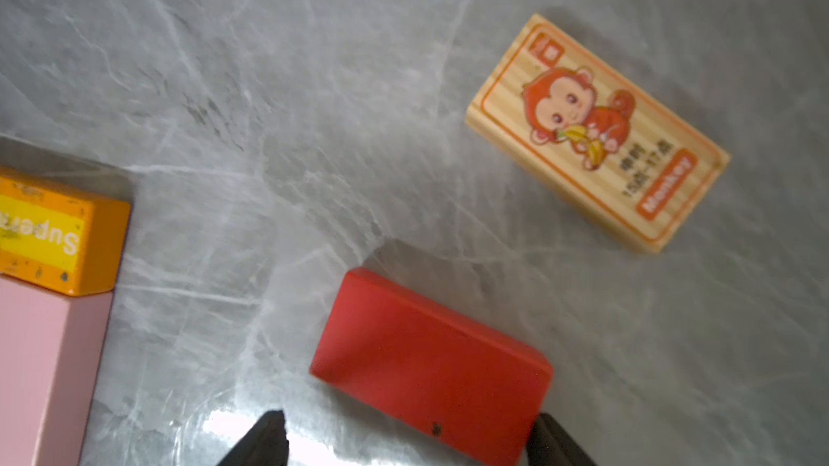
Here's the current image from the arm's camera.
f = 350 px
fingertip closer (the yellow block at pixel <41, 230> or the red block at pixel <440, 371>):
the red block
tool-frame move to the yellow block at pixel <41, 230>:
left: 11.3 cm; up: 4.0 cm; forward: 3.3 cm
